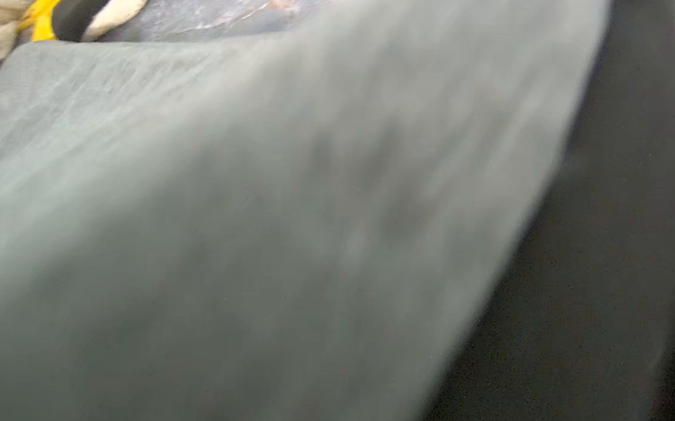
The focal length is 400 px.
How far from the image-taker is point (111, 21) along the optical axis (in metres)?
0.25

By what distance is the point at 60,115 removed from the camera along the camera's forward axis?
0.622 feet

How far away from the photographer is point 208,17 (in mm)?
219

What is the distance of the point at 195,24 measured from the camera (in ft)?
0.73

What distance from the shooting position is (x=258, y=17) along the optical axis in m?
0.20

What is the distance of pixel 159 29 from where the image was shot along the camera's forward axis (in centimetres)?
23.8

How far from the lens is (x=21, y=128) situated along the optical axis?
0.20m

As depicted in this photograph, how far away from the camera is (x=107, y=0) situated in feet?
0.83
